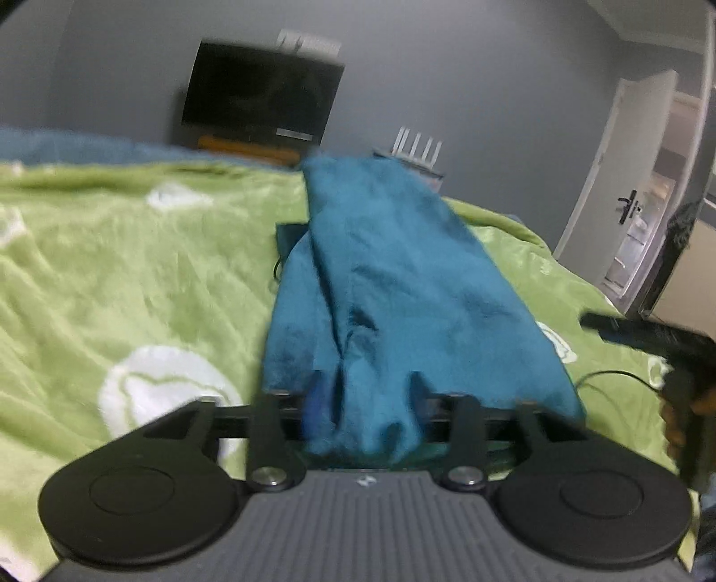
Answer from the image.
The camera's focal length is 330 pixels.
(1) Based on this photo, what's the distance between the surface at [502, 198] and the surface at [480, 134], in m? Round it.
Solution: 0.5
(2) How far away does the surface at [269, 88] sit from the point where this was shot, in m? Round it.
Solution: 1.4
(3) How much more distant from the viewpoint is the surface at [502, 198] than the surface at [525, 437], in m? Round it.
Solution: 2.1
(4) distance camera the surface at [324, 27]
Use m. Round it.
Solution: 1.4
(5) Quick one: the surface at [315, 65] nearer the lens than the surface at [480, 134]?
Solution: Yes.
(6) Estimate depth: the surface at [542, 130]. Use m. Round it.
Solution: 2.0
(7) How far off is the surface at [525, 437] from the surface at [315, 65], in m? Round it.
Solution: 1.8
